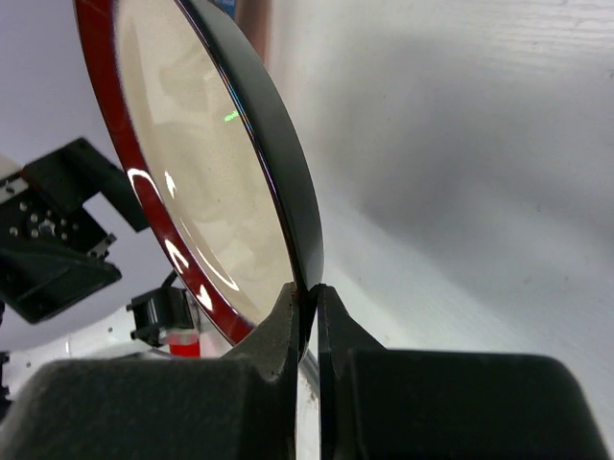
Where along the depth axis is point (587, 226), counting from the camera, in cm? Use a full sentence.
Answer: Along the camera's viewing axis, point (587, 226) is 17 centimeters out.
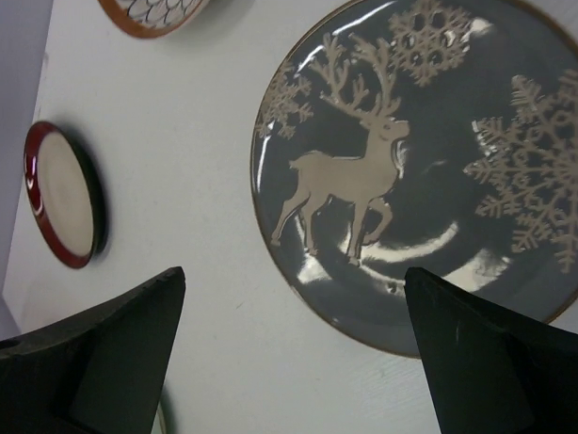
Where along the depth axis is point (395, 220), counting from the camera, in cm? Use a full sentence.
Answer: Along the camera's viewing axis, point (395, 220) is 23 centimeters out.
